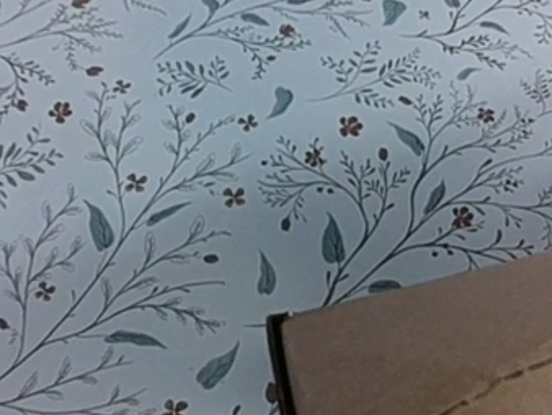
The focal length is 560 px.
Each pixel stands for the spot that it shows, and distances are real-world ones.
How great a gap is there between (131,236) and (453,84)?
0.252 meters

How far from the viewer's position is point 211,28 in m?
0.397

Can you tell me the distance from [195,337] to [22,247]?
12.1 cm

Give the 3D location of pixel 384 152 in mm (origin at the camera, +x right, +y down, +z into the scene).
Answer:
(72, -36, 362)

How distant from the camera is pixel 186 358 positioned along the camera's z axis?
299mm

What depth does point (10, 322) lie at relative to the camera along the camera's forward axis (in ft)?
0.978

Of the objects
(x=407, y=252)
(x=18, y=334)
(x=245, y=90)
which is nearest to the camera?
(x=18, y=334)

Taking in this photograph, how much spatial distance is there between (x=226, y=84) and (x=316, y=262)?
0.139m

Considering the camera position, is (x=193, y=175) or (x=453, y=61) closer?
(x=193, y=175)

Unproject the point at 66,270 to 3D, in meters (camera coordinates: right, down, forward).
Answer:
(-0.125, 0.037, 0.314)

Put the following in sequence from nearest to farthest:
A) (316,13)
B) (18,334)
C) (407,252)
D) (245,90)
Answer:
1. (18,334)
2. (407,252)
3. (245,90)
4. (316,13)

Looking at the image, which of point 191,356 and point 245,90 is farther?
point 245,90

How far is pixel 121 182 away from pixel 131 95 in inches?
2.59

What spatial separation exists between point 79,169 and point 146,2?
0.149m

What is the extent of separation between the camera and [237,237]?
0.330 m

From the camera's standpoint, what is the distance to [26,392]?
282 mm

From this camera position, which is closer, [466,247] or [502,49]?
[466,247]

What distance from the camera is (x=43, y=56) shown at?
1.238ft

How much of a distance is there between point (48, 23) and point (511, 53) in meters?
0.369

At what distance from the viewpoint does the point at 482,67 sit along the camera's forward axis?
401mm

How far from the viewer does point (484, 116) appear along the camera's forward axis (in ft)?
1.251

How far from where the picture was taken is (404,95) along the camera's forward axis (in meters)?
0.383

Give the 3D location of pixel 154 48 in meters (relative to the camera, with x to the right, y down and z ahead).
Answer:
(-0.089, -0.114, 0.386)
